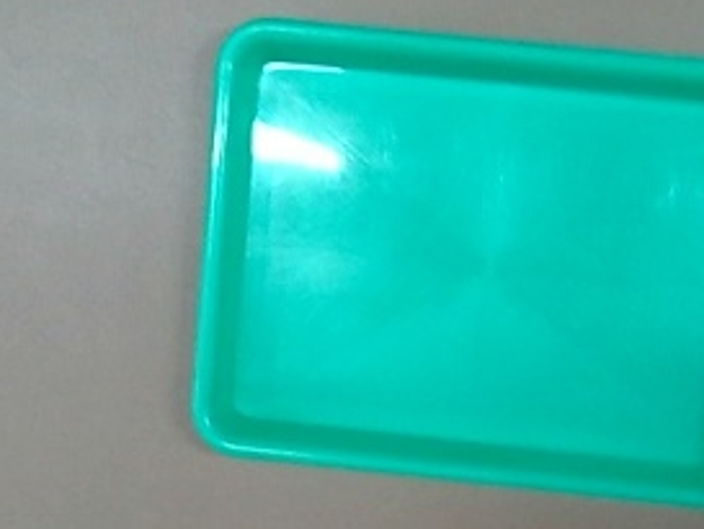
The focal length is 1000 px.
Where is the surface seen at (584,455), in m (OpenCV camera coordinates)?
(0.141, 0.116, 0.597)

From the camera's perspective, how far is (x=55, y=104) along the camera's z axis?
0.61 meters

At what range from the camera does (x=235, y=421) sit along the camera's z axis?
1.984 ft

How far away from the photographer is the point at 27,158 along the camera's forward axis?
24.29 inches

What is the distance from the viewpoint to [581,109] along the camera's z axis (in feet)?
1.95

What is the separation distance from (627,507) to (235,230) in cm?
29.2

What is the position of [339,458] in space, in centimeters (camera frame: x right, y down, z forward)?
(-0.8, 11.6, 58.7)

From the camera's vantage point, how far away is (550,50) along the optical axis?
0.57 metres

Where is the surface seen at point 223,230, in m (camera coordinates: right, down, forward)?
(-0.075, -0.018, 0.594)

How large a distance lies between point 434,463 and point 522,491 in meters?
0.06

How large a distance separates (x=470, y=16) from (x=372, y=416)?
0.24 meters

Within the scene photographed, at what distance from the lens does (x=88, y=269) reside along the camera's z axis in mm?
617

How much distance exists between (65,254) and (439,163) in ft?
0.76

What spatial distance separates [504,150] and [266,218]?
14.5 centimetres

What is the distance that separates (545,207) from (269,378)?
0.638 feet

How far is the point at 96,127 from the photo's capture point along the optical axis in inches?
24.14

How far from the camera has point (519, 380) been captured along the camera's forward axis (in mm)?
602

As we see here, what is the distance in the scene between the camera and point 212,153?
0.59 metres
